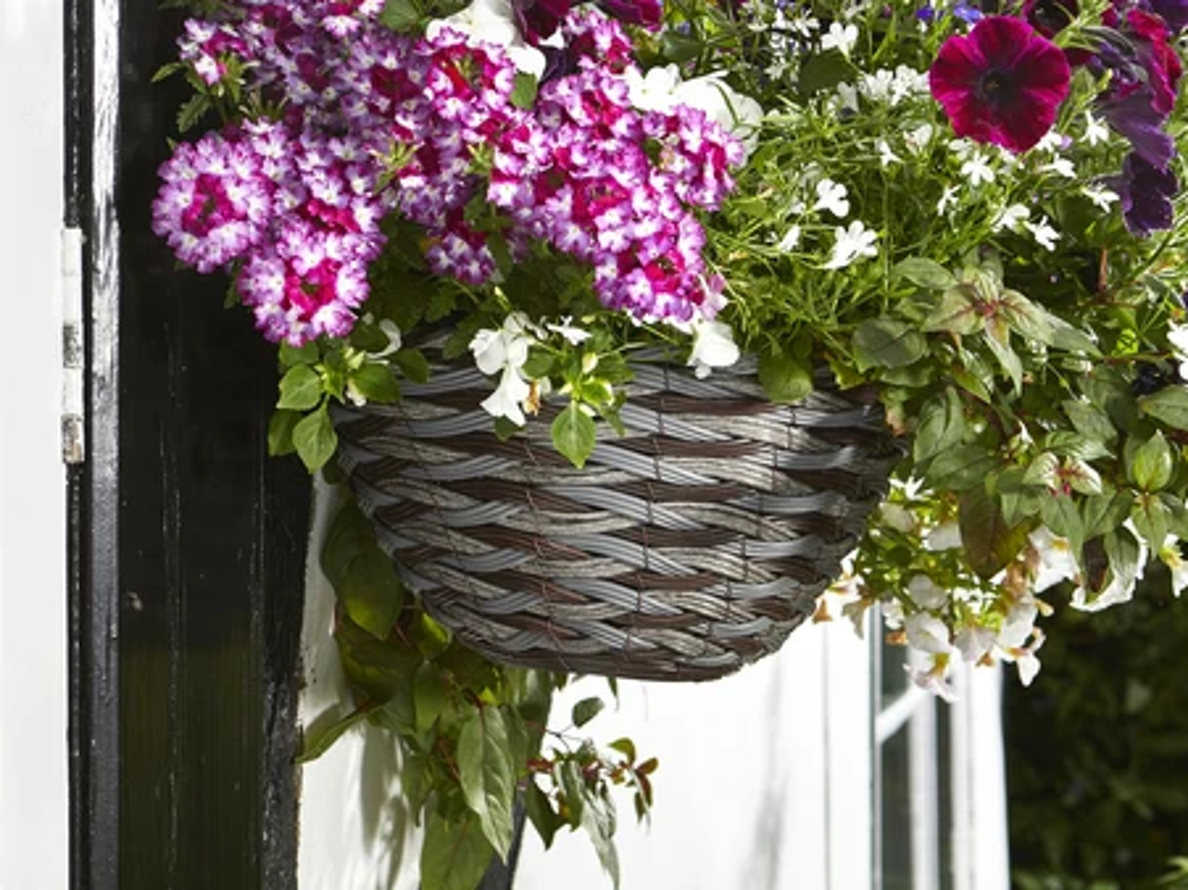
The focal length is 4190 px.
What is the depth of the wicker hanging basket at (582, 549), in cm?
251.8
